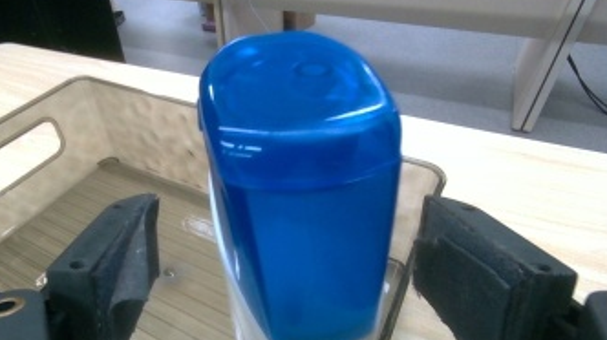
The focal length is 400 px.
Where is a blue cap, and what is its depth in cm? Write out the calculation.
Pixel: (300, 123)
Endpoints: (202, 118), (391, 102)
Size in pixels = √((391 - 202)² + (118 - 102)²) = 190 px
Real size ≈ 3.0 cm
Distance from the camera = focal length · real size / size in pixels = 400 · 3.0 / 190 = 6.3 cm
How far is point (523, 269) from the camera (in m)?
0.07
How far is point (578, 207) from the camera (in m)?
0.28
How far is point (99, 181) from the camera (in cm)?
32.3
